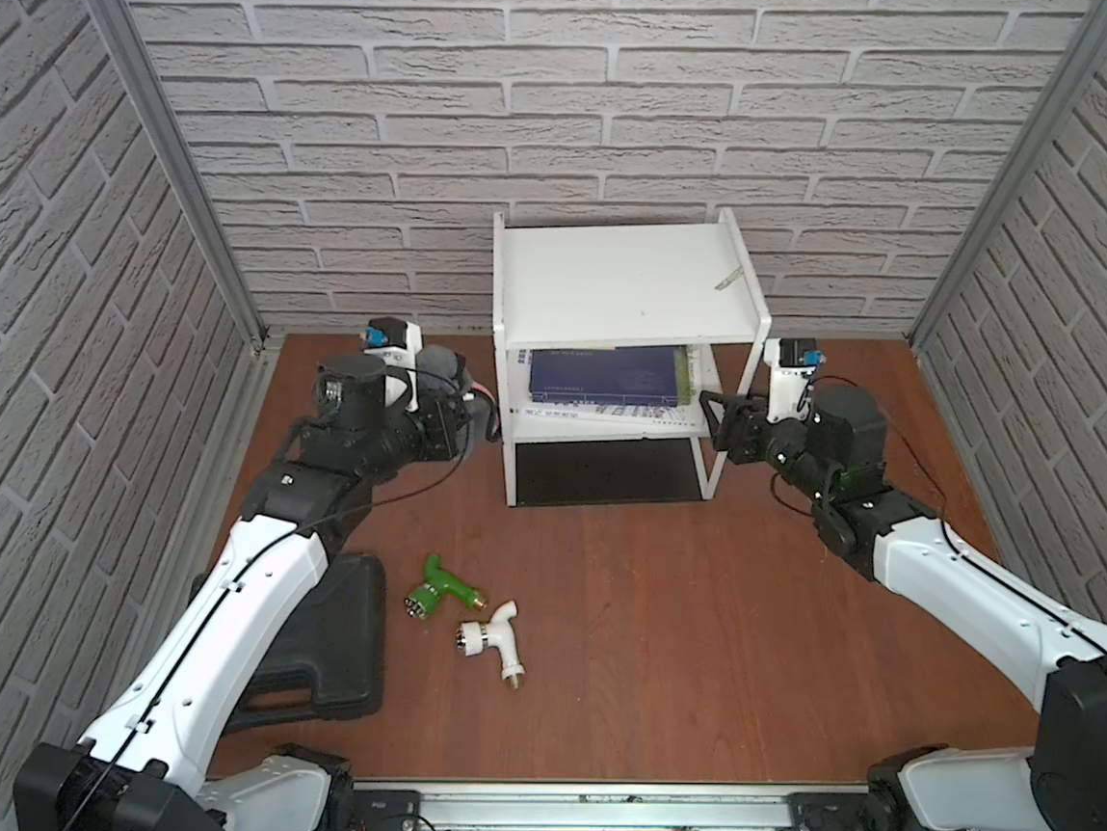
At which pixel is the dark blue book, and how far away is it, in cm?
(613, 377), 89.6 cm
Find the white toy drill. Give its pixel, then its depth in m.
(499, 632), 0.871 m
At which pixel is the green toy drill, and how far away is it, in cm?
(438, 581), 92.3 cm
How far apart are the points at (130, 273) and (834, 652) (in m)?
1.03
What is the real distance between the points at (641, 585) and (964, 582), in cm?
46.7
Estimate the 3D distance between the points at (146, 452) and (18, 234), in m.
0.34
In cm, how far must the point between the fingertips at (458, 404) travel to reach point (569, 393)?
15.8
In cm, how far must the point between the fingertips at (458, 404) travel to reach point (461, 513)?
26.8
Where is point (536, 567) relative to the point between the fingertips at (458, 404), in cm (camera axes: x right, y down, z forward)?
8.3, 22.3, 17.1
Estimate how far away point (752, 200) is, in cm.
106.2
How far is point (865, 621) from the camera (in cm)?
91.2
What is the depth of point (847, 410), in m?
0.65
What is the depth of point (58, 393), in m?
0.77
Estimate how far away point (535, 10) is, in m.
0.85
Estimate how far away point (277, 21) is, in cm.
85.9
